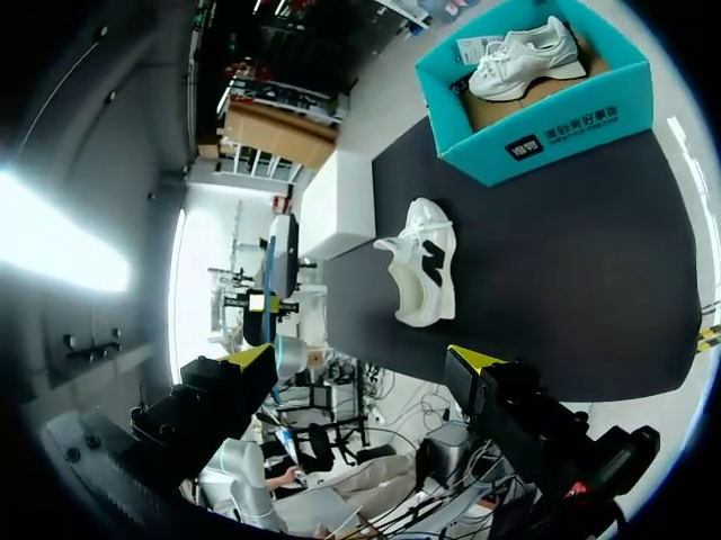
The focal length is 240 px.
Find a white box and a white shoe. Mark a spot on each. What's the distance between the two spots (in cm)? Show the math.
White box: pixel (336, 207), depth ~ 69.3 cm
White shoe: pixel (424, 248), depth ~ 47.7 cm
Difference in the image plane ~ 24.6 cm
Depth difference = 69.3 - 47.7 = 21.6 cm
Total distance = sqrt(difference in the image plane**2 + depth difference**2) = sqrt(24.6**2 + 21.6**2) = 32.7 cm
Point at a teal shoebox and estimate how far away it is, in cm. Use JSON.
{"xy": [497, 141], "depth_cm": 27.2}
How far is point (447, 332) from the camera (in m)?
0.484
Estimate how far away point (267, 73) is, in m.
2.415
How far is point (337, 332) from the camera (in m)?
0.944
